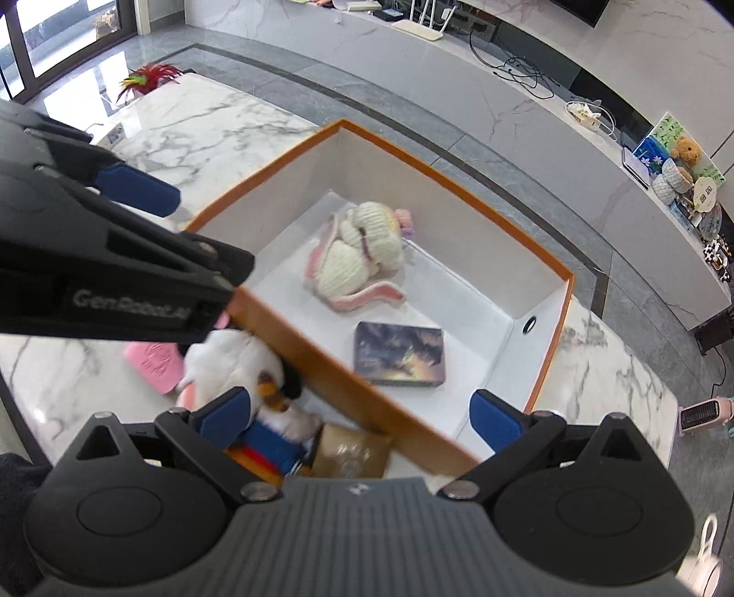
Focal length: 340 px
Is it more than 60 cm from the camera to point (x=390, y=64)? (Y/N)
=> Y
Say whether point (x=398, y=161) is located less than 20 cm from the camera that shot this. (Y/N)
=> N
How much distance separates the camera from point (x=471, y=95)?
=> That's 118.2 cm.
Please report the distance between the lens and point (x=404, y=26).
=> 112.3 cm or so.
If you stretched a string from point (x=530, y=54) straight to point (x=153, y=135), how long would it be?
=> Looks like 144.2 cm.
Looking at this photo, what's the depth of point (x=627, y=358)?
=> Roughly 38.1 cm from the viewpoint.
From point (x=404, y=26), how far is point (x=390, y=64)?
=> That's roughly 21.3 cm.
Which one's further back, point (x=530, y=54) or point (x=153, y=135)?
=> It would be point (x=530, y=54).
